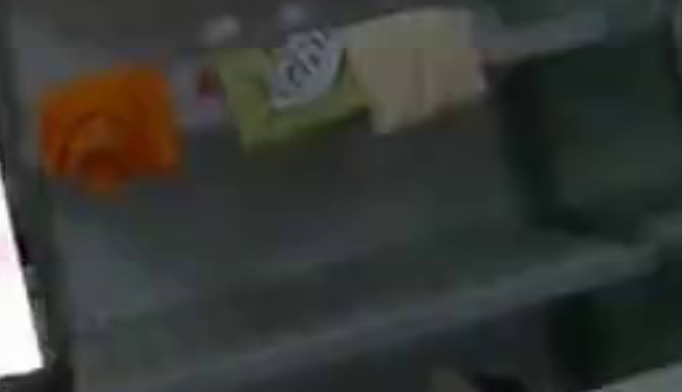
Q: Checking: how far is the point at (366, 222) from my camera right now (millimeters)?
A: The camera is 1664 mm from the point at (366, 222).
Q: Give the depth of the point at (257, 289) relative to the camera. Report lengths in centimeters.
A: Estimated at 154.3 cm.
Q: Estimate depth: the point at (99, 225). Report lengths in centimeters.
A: I'd say 149.8 cm.
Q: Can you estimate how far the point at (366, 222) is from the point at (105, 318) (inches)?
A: Roughly 20.1 in in a straight line.
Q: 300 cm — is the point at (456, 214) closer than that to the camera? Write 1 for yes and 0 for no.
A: 1
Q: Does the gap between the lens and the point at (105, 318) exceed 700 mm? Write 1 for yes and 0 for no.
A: 1
